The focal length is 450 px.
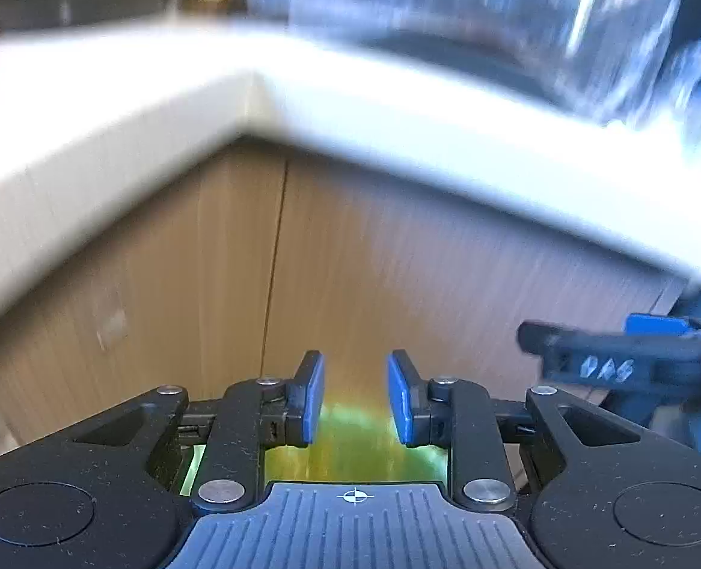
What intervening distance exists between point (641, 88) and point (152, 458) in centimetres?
53.9

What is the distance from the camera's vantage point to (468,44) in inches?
15.64

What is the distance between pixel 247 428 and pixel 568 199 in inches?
12.46

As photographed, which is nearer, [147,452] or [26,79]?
[147,452]

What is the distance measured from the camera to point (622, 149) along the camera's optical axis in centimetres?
36.5

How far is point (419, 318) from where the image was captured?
16.40 inches

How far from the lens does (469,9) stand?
368mm

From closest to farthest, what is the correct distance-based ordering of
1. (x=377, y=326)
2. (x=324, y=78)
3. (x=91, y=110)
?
(x=91, y=110) < (x=324, y=78) < (x=377, y=326)

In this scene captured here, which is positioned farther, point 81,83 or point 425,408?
point 81,83

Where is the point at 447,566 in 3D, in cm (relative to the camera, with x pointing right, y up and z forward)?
(1.2, -3.5, 4.6)

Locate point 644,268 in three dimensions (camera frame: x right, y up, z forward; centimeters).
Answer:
(26.7, 1.1, 34.5)

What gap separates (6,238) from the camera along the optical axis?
0.121 metres

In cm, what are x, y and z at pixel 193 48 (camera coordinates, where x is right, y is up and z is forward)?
(-12.4, 18.3, 30.3)

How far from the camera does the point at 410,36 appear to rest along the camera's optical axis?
1.313 ft

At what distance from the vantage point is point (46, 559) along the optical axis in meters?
0.040

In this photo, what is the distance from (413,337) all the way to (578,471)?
370mm

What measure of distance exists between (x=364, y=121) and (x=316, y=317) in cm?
20.8

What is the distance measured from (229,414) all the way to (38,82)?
0.803 feet

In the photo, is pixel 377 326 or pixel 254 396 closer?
pixel 254 396

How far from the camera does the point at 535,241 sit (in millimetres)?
354

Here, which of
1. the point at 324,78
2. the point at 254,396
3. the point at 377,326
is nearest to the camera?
the point at 254,396

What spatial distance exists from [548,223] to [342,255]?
0.590ft

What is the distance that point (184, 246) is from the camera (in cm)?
29.4
